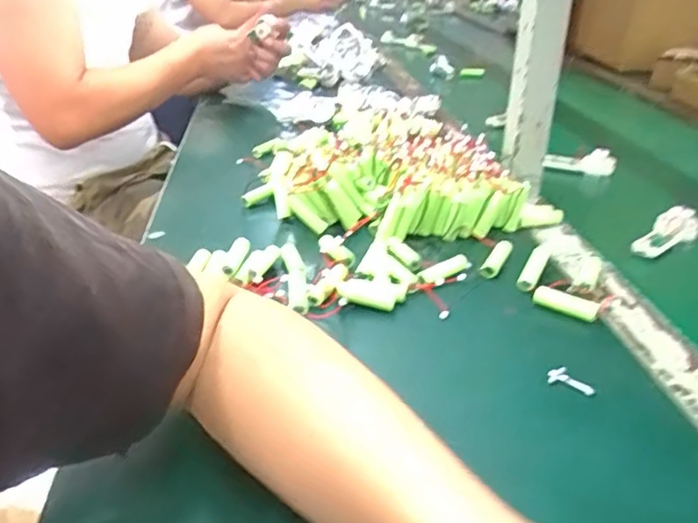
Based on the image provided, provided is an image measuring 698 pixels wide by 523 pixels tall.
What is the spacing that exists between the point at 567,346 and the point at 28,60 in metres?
0.79

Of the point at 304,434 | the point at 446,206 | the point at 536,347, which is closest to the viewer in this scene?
the point at 304,434

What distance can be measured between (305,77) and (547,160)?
61.2 cm

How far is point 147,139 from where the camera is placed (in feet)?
3.52

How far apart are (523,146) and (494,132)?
1.092 feet

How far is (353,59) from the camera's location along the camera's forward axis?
1.40 meters

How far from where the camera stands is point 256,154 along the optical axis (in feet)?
2.71

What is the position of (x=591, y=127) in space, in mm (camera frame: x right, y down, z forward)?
(475, -262, 1175)

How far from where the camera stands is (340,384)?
300mm

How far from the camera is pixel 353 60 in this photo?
1401 mm

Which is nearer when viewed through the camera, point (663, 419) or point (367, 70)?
point (663, 419)

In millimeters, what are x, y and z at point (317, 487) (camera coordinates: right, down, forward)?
(-15, 107, 284)

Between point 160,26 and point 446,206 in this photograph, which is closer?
point 446,206

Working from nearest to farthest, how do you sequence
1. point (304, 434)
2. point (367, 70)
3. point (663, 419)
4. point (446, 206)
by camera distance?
point (304, 434) → point (663, 419) → point (446, 206) → point (367, 70)

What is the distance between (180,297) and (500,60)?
1.55 m

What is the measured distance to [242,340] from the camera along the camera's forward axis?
0.32 meters

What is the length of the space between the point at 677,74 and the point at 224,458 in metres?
1.31

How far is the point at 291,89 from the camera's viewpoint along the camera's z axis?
1232 millimetres

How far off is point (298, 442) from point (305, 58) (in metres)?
1.14

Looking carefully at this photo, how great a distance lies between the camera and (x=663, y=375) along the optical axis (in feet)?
1.41

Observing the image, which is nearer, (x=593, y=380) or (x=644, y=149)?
(x=593, y=380)

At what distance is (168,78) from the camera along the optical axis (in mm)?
981

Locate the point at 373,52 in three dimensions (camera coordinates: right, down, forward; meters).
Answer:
(0.056, -0.477, 1.365)
